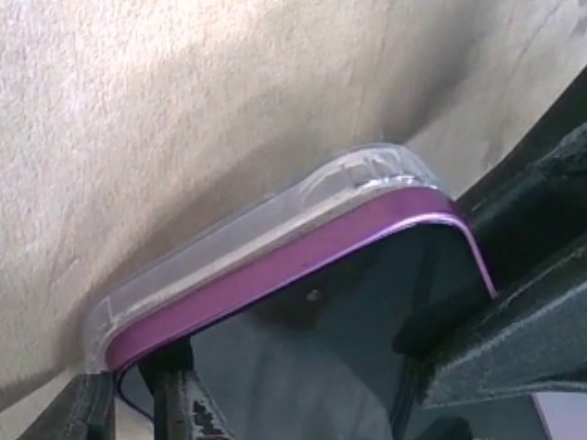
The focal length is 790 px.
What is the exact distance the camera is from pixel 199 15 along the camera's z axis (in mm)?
145

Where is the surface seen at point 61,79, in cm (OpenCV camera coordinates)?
(-3.8, -2.3, 12.5)

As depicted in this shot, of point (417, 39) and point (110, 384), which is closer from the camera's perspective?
point (110, 384)

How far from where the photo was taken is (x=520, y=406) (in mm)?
189

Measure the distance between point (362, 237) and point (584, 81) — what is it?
6.6 cm

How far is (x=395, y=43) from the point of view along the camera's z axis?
7.91 inches

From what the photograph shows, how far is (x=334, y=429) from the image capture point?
0.172m

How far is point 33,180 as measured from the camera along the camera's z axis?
128mm

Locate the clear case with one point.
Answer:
(254,237)

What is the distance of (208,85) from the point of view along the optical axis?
0.153 m

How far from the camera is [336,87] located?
18.8 cm

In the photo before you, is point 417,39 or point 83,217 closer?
point 83,217

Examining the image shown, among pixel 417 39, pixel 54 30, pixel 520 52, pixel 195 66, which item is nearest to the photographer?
pixel 54 30

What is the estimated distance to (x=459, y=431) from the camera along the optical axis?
0.608ft

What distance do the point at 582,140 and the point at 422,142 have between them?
0.229 ft

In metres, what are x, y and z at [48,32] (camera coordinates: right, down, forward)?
(-0.038, -0.029, 0.120)

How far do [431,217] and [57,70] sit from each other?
6.7 cm

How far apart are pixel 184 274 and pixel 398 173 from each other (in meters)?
0.043
